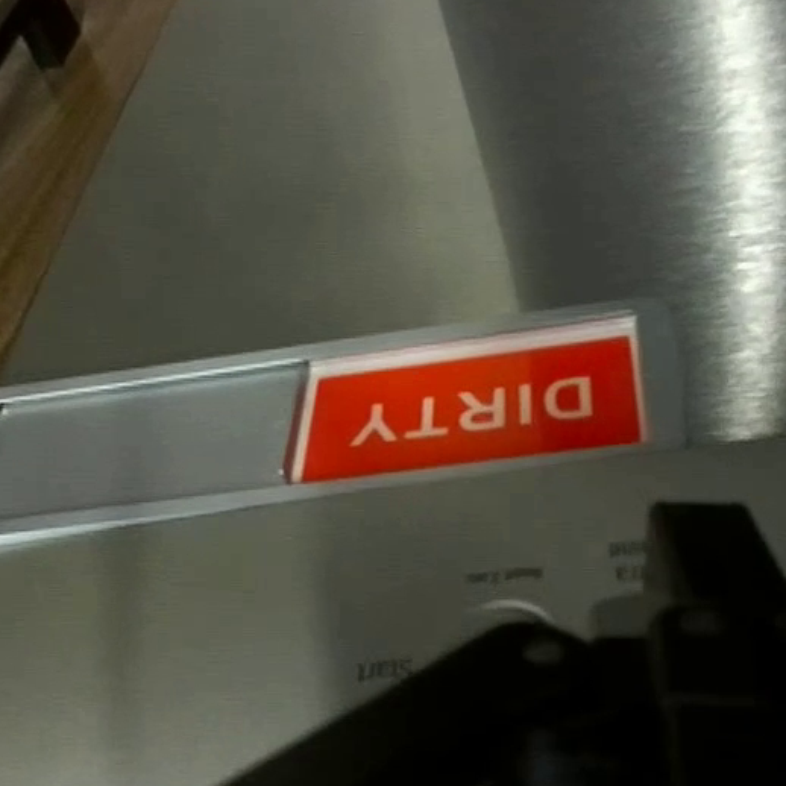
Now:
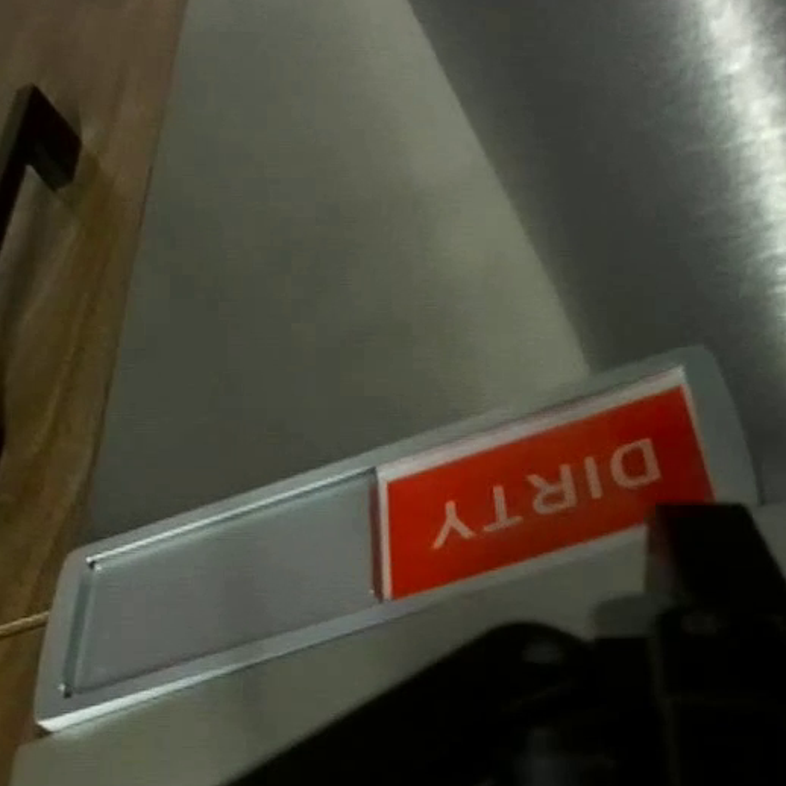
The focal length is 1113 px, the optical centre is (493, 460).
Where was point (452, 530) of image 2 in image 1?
[375, 430]
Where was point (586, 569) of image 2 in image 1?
[504, 486]
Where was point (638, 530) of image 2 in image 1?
[561, 457]
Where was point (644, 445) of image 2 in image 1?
[581, 383]
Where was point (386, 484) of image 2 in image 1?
[316, 379]
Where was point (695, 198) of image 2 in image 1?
[677, 172]
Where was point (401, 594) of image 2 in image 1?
[311, 478]
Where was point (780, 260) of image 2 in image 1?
[749, 240]
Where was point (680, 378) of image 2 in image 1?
[629, 328]
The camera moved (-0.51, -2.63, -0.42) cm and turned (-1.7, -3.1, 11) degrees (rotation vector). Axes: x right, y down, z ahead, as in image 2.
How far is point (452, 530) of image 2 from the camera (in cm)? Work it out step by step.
In image 1: (375, 430)
Lens distortion: small
With the camera's turn undone = (375, 430) rotated by (1.7, 3.1, -11) degrees = (428, 415)
Disparity in y = 415 - 530 = -115 px
Pixels from centre = 415 - 460 = -45 px
Depth = (focal length * move down - pixels from centre * move ahead) / disparity = (1113 * (-2.63) - (-45) * (-0.42)) / (-115) = (-2927.19 - 18.9) / (-115) = -2946.09 / (-115) = 25.6 cm
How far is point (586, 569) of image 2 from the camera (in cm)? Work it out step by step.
In image 1: (504, 486)
Lens distortion: small
With the camera's turn undone = (504, 486) rotated by (1.7, 3.1, -11) degrees = (566, 445)
Disparity in y = 445 - 569 = -124 px
Pixels from centre = 445 - 460 = -15 px
Depth = (focal length * move down - pixels from centre * move ahead) / disparity = (1113 * (-2.63) - (-15) * (-0.42)) / (-124) = (-2927.19 - 6.3) / (-124) = -2933.49 / (-124) = 23.7 cm
